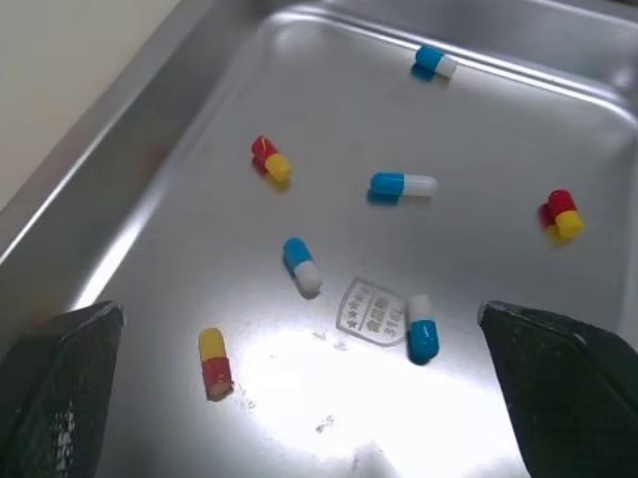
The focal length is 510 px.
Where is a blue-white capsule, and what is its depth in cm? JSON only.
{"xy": [424, 346], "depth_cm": 15.3}
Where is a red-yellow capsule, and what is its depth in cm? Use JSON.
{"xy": [212, 348], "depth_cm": 15.5}
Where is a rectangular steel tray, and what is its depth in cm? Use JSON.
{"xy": [352, 464], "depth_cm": 14.2}
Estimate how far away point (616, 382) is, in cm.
6.5
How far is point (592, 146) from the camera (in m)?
0.198
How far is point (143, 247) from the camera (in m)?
0.177
